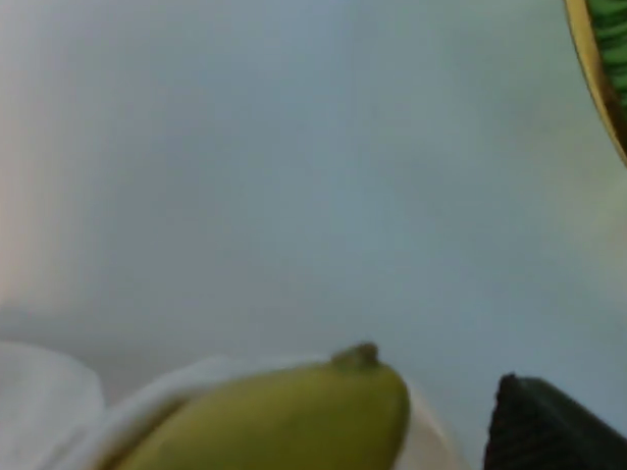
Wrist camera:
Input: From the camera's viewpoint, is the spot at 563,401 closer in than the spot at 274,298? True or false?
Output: true
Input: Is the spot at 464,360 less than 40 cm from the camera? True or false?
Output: true
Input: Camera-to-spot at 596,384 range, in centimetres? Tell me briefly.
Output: That's 19.4 cm.
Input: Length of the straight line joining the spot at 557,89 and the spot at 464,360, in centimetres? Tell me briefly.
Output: Looks like 6.0 cm.
